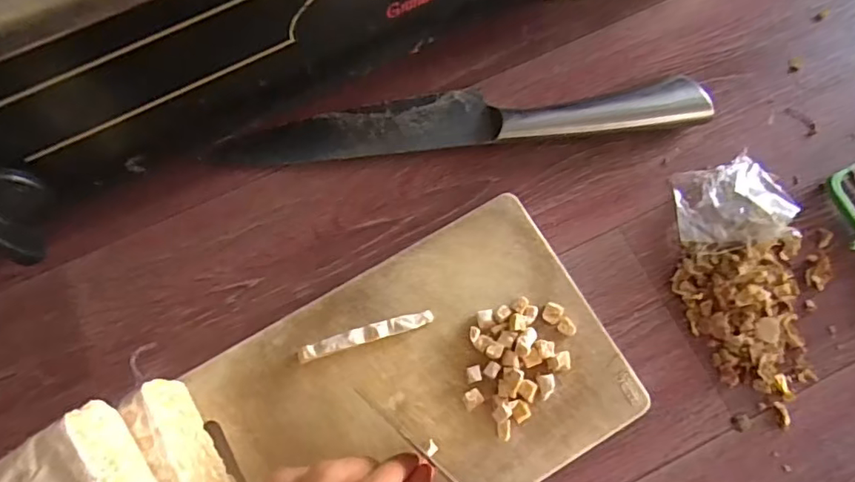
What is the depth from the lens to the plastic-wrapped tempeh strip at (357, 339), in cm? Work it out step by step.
Edges: (297, 355), (433, 314)
Real span across the line of sight ≈ 8.1 cm
Apparent span = √((433 − 297)² + (355 − 314)²) = 142 px
Focal length ≈ 540 px
Depth = focal length × real span ÷ apparent span = 540 × 8.1 ÷ 142 = 30.8 cm
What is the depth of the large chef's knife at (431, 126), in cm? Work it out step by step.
Edges: (218, 145), (707, 91)
Real span across the line of sight ≈ 31.7 cm
Apparent span = √((707 − 218)² + (145 − 91)²) = 492 px
Depth = focal length × real span ÷ apparent span = 540 × 31.7 ÷ 492 = 34.8 cm
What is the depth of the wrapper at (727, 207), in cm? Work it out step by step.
Edges: (678, 232), (799, 206)
Real span across the line of sight ≈ 7.6 cm
Apparent span = √((799 − 678)² + (232 − 206)²) = 124 px
Depth = focal length × real span ÷ apparent span = 540 × 7.6 ÷ 124 = 33.1 cm
